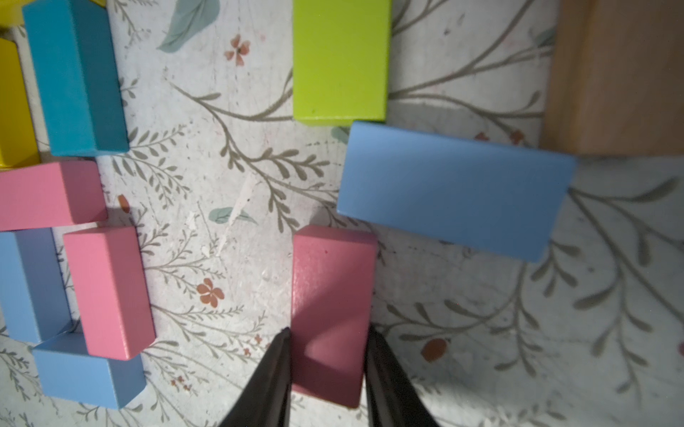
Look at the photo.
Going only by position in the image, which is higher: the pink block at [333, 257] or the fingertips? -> The pink block at [333, 257] is higher in the image.
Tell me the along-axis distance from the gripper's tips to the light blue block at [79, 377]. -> Moving straight along its axis, the tool tip reaches the level of the light blue block at [79, 377] after 13 mm.
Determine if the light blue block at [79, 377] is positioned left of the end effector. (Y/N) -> Y
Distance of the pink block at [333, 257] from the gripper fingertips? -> Measured at the fingertips, my distance to the pink block at [333, 257] is 39 mm.
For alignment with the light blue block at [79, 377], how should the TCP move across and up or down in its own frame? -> To center the light blue block at [79, 377] on the tool axis, the gripper moves 136 mm left and 45 mm down.
